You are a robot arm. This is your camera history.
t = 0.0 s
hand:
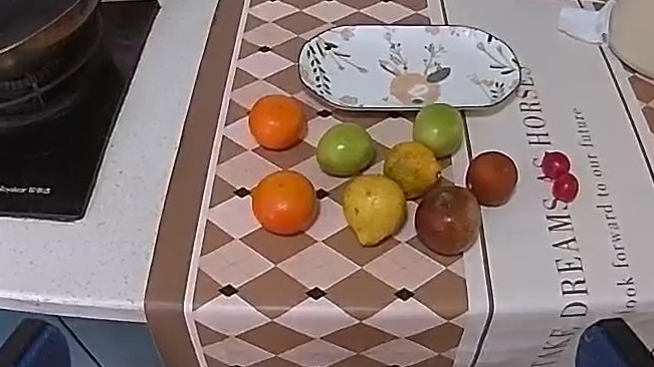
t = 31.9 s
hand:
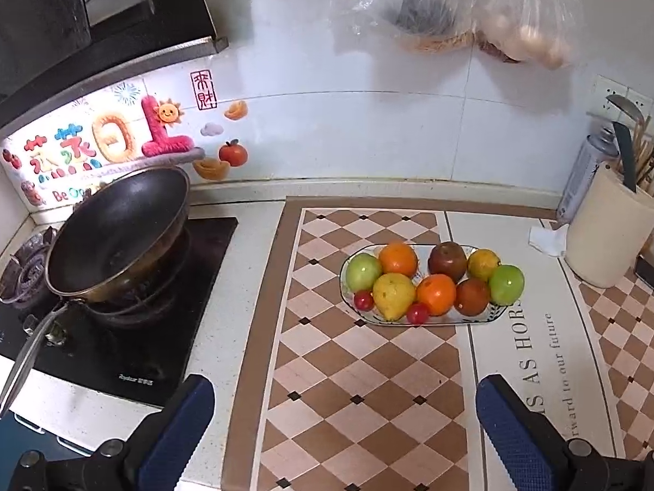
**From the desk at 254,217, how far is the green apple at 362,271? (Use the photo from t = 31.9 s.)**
about 12 inches

